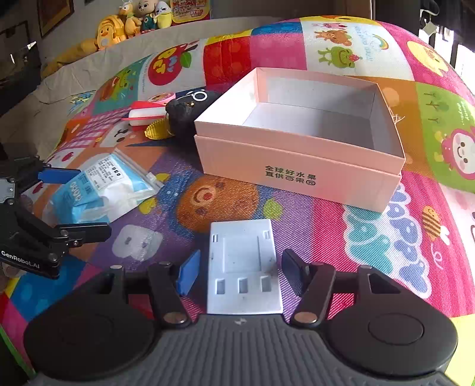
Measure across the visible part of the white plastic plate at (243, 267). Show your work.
Real span ≈ 4.3 cm
Opposite edges: (207, 268), (277, 266)
Apparent span = √((277 - 207)² + (268 - 266)²) = 70 px
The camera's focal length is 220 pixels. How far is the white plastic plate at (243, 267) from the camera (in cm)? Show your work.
Depth = focal length · real span / apparent span = 220 · 4.3 / 70 = 13.5 cm
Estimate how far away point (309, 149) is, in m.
0.172
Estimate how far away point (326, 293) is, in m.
0.067
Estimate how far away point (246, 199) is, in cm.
21.8
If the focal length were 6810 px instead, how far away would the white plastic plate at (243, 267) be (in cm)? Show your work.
Depth = focal length · real span / apparent span = 6810 · 4.3 / 70 = 418.3 cm
